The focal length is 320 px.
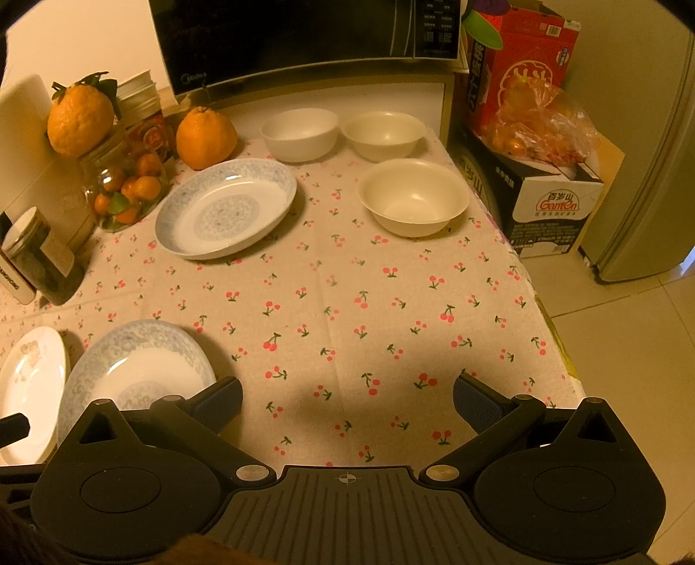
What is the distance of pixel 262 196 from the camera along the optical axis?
372 millimetres

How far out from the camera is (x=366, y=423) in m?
0.220

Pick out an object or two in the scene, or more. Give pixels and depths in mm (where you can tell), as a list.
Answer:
- white bowl [300,134]
- cream bowl [413,197]: 353 mm

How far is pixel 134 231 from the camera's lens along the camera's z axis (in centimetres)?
35.7

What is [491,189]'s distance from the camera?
2.079 ft

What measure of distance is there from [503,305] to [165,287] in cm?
33.5

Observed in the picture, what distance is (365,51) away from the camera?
367mm

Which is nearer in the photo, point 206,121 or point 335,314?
point 335,314

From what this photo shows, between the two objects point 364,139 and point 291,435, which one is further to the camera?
point 364,139

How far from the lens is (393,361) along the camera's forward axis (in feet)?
0.814

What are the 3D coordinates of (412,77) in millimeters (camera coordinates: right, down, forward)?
(108, -376, 448)

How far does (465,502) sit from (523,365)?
0.226m

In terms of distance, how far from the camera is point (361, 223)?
1.124ft

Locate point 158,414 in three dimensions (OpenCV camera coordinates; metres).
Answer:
(-0.053, 0.032, 0.075)

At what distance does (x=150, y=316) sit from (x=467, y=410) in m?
0.301

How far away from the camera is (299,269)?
30.8 cm

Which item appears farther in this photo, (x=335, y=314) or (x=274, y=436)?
(x=335, y=314)

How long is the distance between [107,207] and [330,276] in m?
0.333
